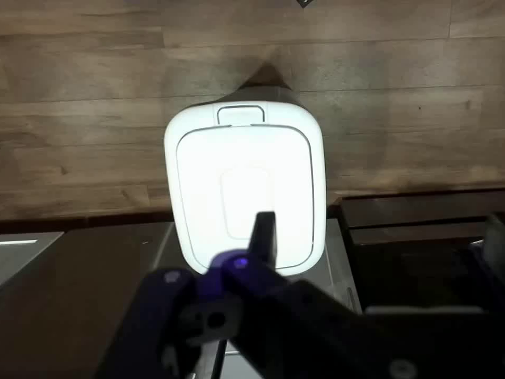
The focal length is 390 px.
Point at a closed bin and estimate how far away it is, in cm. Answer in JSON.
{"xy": [246, 181], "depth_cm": 75.0}
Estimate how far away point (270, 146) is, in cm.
73.0
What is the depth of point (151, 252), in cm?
111.3
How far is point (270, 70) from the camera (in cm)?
125.8
